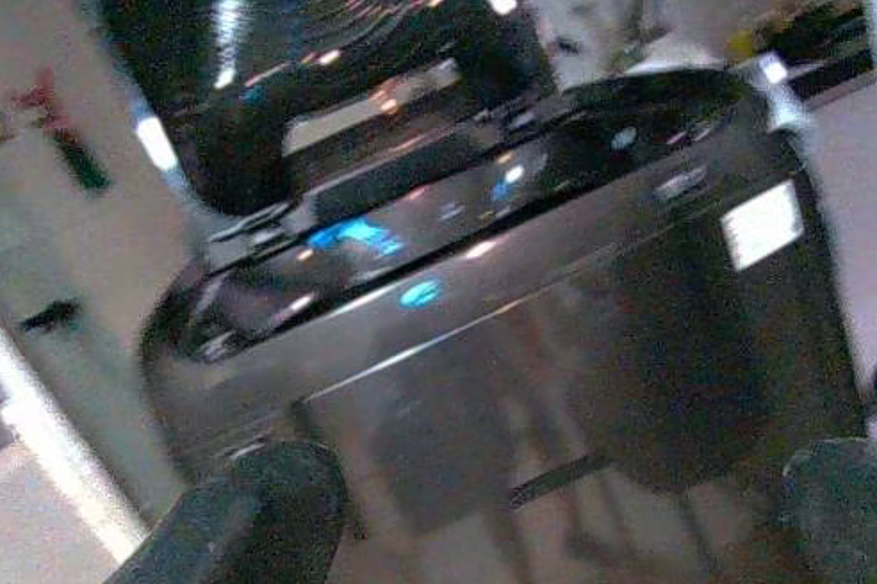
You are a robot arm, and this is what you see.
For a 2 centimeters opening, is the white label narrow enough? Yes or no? No
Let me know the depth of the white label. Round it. About 58 centimeters
